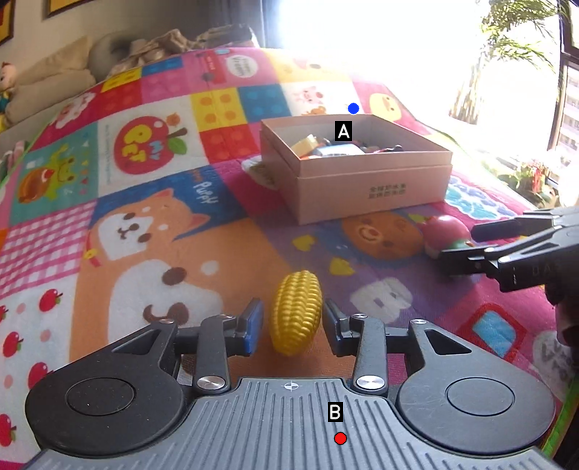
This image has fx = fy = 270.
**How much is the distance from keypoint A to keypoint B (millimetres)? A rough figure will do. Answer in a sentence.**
Going straight from keypoint A to keypoint B covers 682 mm.

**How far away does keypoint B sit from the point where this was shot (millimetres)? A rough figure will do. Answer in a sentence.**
The picture puts keypoint B at a depth of 42 mm.

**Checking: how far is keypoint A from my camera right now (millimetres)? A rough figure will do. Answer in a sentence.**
The depth at keypoint A is 602 mm.

